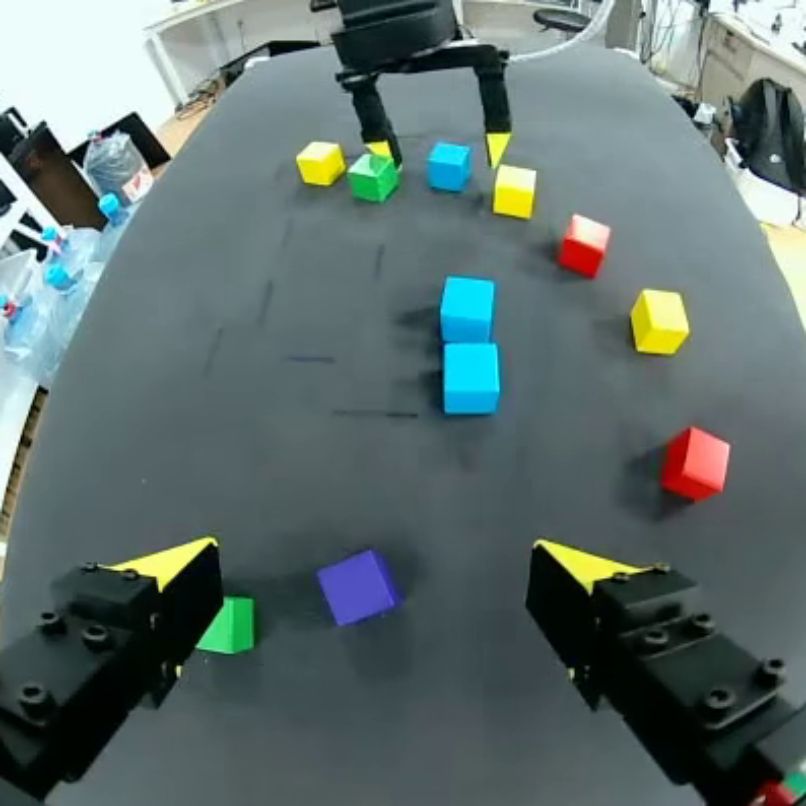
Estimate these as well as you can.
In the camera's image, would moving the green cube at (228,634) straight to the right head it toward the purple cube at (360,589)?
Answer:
Yes
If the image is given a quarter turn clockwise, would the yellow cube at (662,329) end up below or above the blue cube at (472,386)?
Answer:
Below
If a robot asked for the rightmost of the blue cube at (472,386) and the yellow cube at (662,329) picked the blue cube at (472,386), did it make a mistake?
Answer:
Yes
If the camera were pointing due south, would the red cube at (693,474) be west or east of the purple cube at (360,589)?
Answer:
West
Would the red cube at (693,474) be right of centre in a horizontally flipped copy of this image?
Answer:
No
